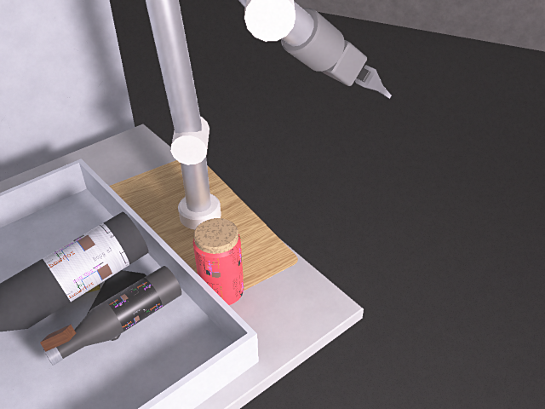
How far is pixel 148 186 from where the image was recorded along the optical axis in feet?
4.161

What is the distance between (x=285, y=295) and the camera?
40.48 inches

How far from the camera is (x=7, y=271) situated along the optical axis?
1076 millimetres

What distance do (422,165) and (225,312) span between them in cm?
206.9

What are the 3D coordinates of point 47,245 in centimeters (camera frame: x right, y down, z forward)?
(-44.6, 8.2, 112.6)

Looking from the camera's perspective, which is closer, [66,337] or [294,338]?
[66,337]

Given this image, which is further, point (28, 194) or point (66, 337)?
point (28, 194)

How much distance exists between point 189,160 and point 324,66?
33.0 cm

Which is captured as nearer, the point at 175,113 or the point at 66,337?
the point at 66,337

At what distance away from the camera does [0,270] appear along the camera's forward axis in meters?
1.078

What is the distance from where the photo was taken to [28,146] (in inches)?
54.28

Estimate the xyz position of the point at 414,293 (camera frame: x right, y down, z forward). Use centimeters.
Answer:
(54.3, 34.1, 217.6)

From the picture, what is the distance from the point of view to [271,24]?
0.740 m

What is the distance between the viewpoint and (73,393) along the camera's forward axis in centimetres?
88.2

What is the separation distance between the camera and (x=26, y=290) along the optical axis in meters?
0.913

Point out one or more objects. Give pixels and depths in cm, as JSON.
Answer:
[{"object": "jar", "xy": [220, 257], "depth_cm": 92.2}, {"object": "bottle", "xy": [121, 312], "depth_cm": 92.1}]

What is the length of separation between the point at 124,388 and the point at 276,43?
10.623 ft

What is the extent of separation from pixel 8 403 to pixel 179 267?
0.334m
